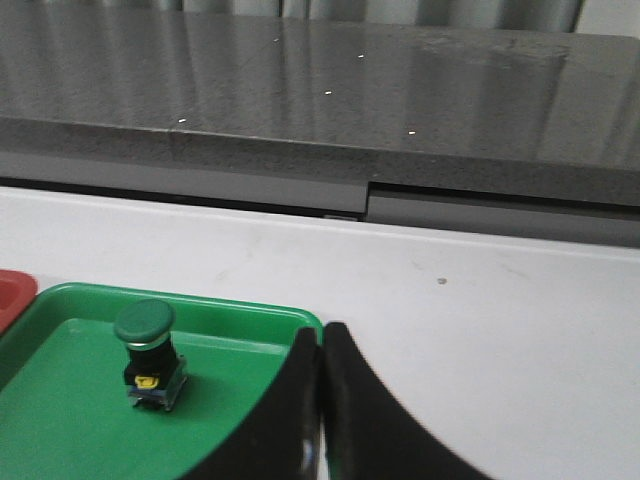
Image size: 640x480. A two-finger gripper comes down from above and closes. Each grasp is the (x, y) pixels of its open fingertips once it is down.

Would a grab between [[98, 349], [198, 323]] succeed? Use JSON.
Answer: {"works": true}

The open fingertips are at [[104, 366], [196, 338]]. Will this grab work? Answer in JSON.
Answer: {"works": true}

